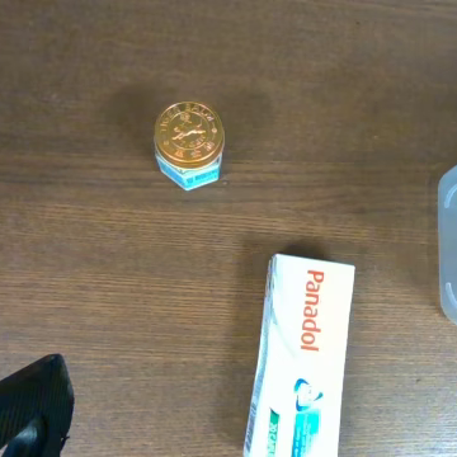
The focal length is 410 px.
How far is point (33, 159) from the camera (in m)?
0.271
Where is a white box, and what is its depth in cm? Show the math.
Location: (293, 420)
Endpoints: (259, 355), (344, 362)
Span in pixels = √((344 - 259)² + (362 - 355)²) = 85 px
True span ≈ 5.0 cm
Distance from the camera = focal length · true span / span in pixels = 410 · 5.0 / 85 = 24.1 cm
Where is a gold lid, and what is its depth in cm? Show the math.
Location: (189, 133)
Endpoints: (155, 135), (224, 135)
Span in pixels = 224 - 155 = 69 px
True span ≈ 3.9 cm
Distance from the camera = focal length · true span / span in pixels = 410 · 3.9 / 69 = 23.2 cm
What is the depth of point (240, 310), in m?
0.269
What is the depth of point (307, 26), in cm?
32.2
